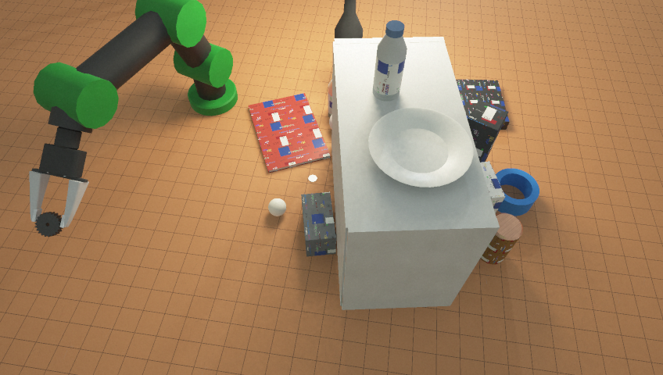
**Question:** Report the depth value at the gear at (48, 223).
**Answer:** The camera is 932 millimeters from the gear at (48, 223).

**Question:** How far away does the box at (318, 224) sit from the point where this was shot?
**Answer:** Approximately 979 millimeters.

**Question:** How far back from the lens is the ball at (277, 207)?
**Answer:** 1048 millimeters.

